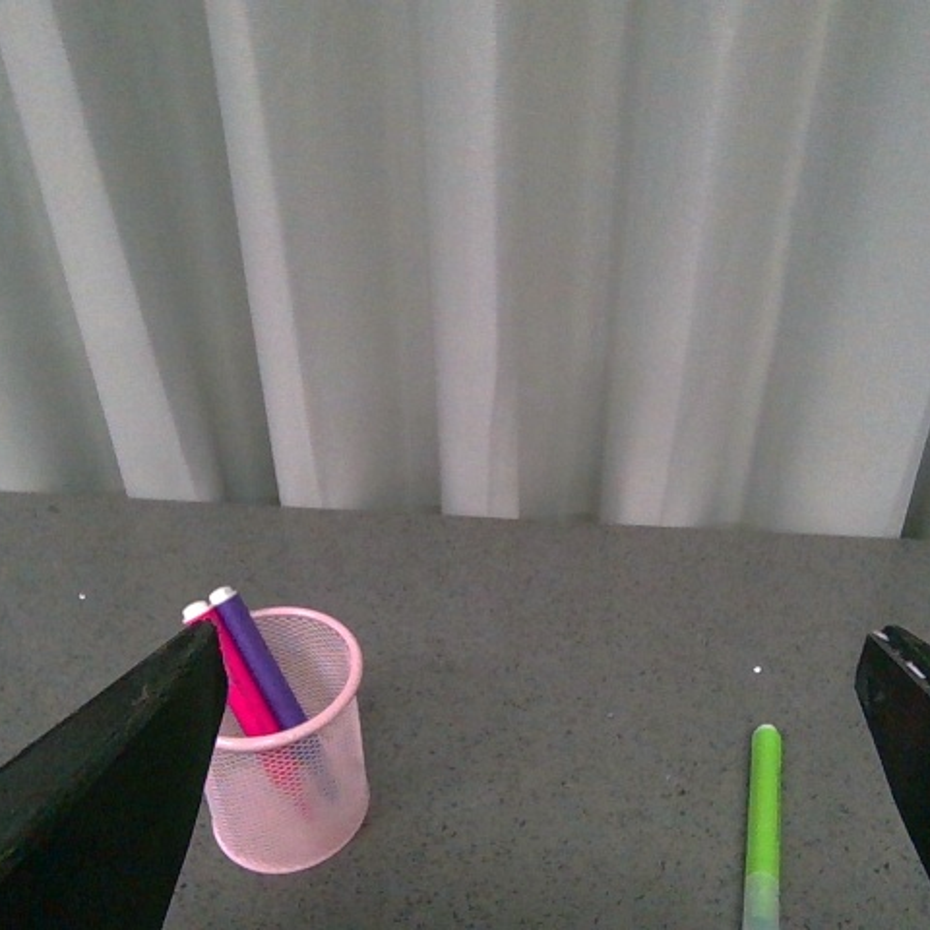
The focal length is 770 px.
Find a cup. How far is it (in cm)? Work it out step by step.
Location: (295, 777)
Opposite edges: (287, 607), (287, 872)
Size in the image = 872 - 607 = 265 px
Real size: about 12.7 cm
Distance = focal length * real size / size in the image = 770 * 12.7 / 265 = 36.9 cm
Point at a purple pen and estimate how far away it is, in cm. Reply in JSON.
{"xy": [262, 657], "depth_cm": 36.7}
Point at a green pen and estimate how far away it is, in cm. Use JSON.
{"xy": [760, 824], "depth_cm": 37.9}
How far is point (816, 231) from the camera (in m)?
0.538
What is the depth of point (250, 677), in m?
0.363
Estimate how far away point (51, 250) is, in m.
0.602
